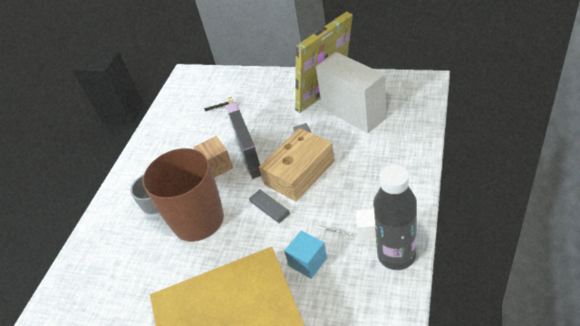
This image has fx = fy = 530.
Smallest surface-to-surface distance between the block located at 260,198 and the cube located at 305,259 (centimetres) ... 5 cm
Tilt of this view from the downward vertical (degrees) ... 44°
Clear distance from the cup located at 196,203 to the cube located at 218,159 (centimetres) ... 3 cm
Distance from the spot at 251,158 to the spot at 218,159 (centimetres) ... 6 cm
